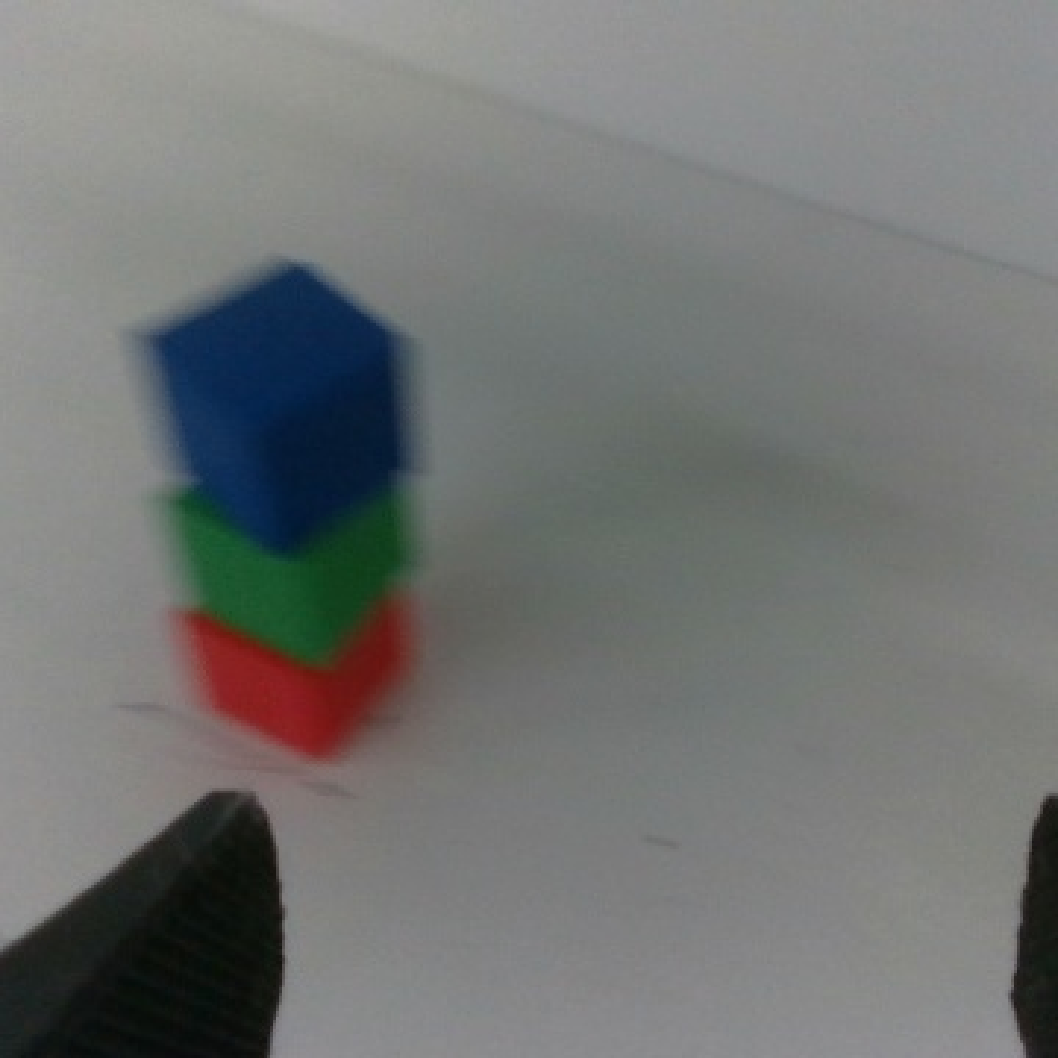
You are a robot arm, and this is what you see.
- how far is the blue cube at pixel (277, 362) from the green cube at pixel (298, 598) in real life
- Around 6.7 centimetres, point to point.
